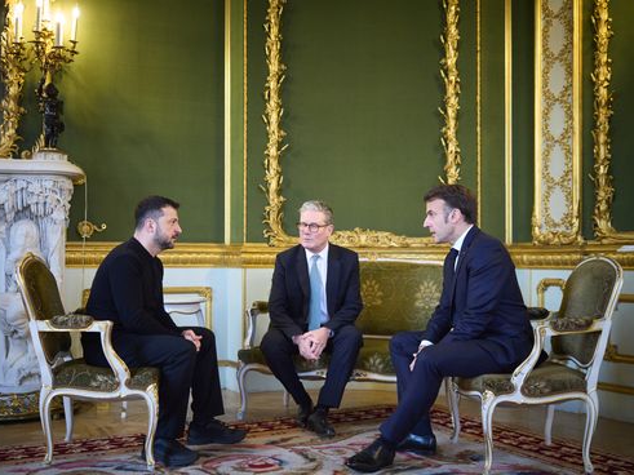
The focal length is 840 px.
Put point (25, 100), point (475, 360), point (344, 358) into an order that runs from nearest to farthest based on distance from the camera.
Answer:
point (475, 360), point (344, 358), point (25, 100)

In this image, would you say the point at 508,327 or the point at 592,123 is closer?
the point at 508,327

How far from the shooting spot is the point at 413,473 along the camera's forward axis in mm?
3631

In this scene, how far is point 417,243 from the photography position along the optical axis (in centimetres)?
607

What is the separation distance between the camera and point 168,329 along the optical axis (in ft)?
13.0

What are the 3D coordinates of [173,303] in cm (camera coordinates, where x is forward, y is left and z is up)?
(520, 89, -41)

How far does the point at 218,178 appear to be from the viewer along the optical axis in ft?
20.0

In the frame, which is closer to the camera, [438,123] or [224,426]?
[224,426]

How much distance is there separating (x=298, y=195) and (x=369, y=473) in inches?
109

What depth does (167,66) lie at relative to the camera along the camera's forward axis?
5.92m

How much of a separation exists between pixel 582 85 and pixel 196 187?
271cm

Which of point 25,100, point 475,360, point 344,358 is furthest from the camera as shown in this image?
point 25,100

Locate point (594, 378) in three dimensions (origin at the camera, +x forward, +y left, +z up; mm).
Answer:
(3793, -1243, -633)

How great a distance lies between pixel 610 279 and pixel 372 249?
2303mm

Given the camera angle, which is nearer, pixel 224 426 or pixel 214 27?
pixel 224 426

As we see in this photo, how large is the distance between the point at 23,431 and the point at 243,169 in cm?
236

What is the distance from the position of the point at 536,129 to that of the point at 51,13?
10.9ft

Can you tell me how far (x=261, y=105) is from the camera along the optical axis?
598 cm

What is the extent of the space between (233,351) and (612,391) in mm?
2531

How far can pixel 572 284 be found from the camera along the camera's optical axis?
13.7ft

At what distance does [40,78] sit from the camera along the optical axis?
5381 millimetres

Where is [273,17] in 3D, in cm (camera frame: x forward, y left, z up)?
(594, 31, 155)

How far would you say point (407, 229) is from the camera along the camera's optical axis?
612 centimetres
